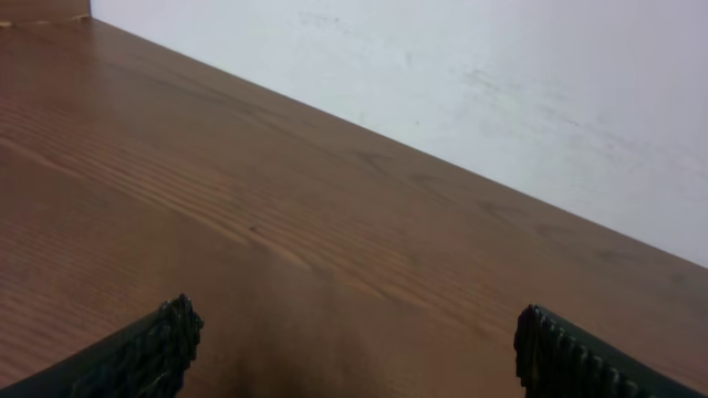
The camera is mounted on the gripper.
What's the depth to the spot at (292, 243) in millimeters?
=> 342
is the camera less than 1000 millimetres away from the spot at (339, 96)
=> Yes
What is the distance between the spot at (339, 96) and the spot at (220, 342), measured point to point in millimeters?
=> 439
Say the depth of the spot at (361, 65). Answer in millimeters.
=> 557
